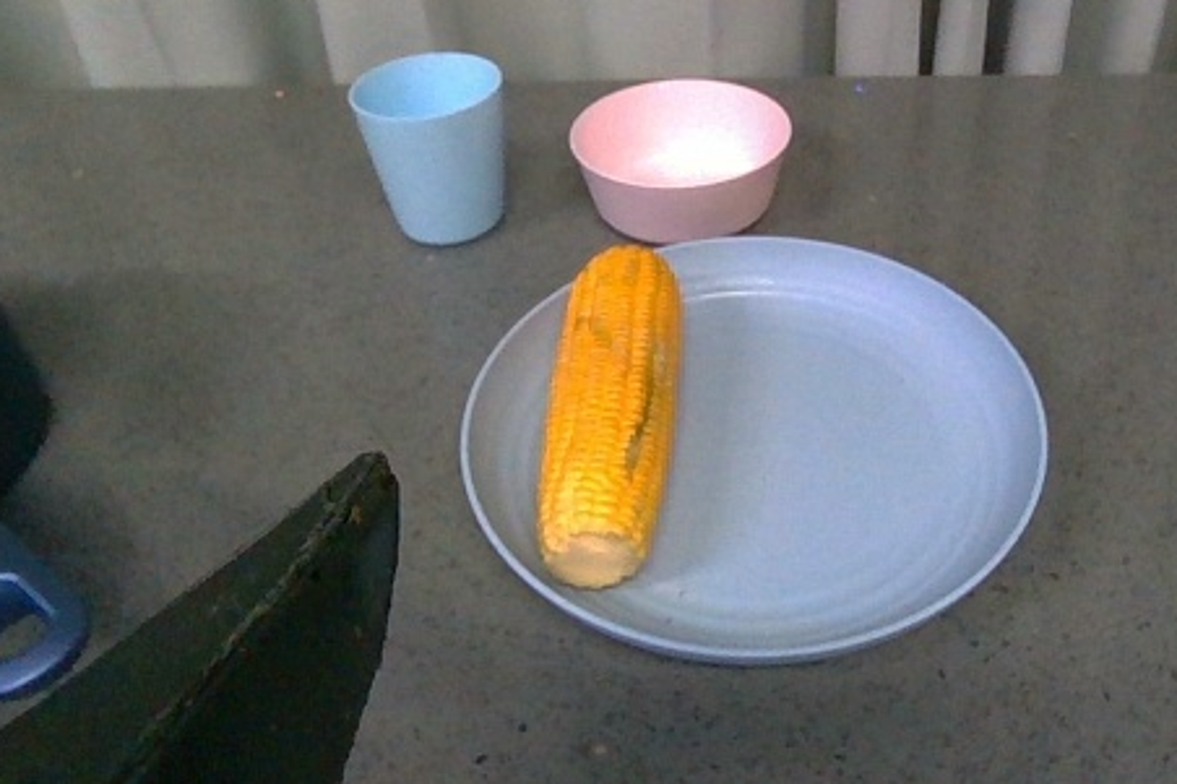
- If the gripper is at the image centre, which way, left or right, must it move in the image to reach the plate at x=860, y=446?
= right
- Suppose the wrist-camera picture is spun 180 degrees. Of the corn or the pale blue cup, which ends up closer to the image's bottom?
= the pale blue cup
